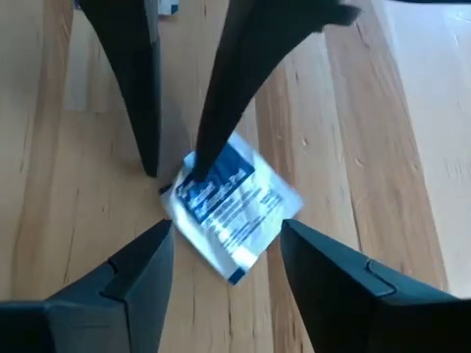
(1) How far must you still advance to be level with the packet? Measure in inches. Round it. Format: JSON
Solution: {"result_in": 1}
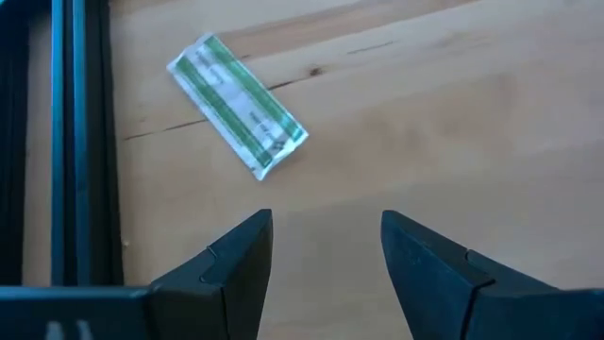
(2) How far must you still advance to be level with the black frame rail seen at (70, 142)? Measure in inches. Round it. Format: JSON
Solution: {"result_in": 2}
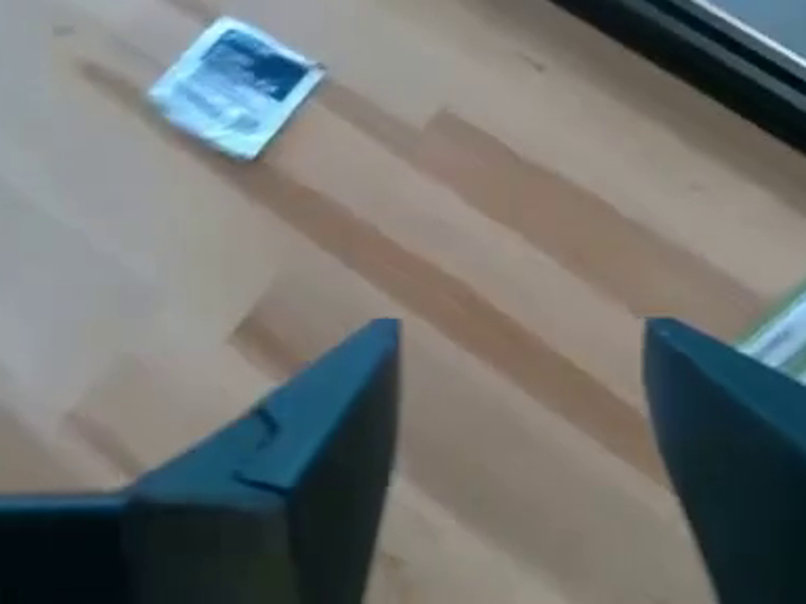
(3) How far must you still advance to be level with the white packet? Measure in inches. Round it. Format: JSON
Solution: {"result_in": 6}
